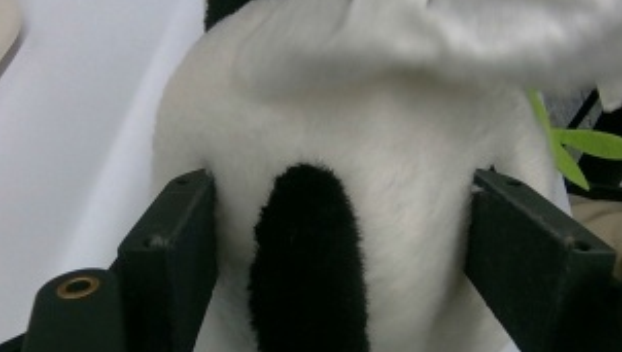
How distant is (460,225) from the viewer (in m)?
0.09

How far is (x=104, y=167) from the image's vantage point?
0.763 ft

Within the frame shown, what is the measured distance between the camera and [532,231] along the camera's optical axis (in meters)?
0.07

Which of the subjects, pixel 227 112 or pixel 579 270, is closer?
pixel 579 270

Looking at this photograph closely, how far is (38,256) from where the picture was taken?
20.6 centimetres

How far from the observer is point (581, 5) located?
6.3 centimetres

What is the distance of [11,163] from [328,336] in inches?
8.69

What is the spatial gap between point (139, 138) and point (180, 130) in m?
0.16

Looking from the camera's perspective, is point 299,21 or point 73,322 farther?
point 299,21

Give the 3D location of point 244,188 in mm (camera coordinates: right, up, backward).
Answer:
(-13, -2, -85)

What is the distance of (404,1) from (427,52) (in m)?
0.01

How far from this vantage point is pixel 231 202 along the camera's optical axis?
0.09 metres

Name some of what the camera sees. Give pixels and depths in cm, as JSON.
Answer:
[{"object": "white wipe", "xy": [526, 7], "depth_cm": 6.6}]

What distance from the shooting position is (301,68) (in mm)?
77

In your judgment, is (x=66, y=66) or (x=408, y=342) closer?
(x=408, y=342)

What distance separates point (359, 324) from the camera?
0.270ft

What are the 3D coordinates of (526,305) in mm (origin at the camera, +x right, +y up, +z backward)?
(35, -21, -73)

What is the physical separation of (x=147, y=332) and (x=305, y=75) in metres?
0.05
